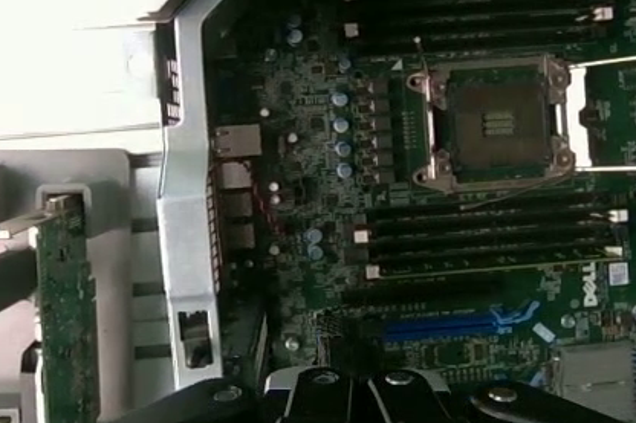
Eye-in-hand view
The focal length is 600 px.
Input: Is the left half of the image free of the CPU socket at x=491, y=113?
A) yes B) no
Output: A)
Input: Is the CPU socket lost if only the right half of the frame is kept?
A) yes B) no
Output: B)
